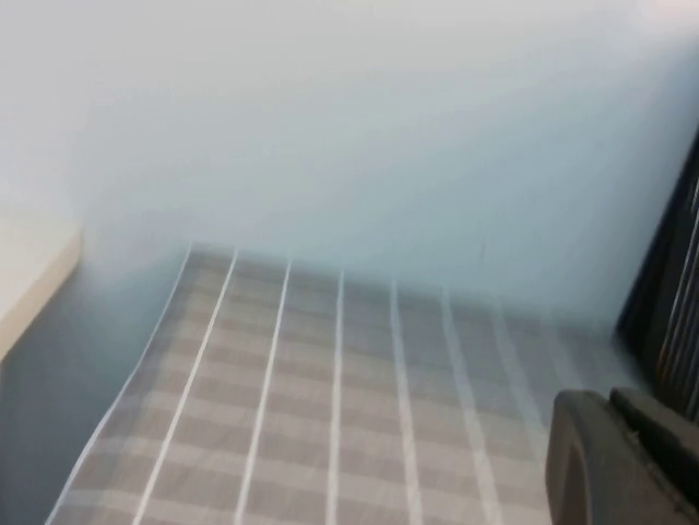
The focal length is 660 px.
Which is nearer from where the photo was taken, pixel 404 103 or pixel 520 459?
pixel 520 459

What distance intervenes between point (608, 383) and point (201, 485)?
1.221 ft

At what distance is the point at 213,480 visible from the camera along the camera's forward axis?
1.225 ft

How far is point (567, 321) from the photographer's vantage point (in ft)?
2.183

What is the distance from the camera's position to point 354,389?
48.3 centimetres

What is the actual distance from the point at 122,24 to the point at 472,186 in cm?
32.8

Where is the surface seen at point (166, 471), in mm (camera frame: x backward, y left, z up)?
(-371, 100, -112)

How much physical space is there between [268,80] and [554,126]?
0.251 m

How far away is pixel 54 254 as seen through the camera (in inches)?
22.24

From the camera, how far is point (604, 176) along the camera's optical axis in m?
0.600

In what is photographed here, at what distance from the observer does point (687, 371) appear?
1.765ft

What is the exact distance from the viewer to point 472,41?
546 mm

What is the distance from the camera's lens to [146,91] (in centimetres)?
56.7

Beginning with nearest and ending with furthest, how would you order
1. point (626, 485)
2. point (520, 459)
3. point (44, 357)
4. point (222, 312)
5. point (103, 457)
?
point (626, 485), point (103, 457), point (520, 459), point (222, 312), point (44, 357)

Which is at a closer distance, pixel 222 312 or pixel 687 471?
pixel 687 471

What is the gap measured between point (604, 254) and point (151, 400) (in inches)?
17.33

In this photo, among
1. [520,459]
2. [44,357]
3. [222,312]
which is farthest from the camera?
[44,357]

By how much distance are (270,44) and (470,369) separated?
31.5cm

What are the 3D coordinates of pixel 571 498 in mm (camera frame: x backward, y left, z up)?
(-98, -33, -34)

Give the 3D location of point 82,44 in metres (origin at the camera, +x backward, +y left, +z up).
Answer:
(-0.548, 0.217, 0.187)

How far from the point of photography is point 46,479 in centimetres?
75.3

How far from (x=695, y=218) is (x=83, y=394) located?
618mm

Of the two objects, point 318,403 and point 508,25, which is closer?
point 318,403
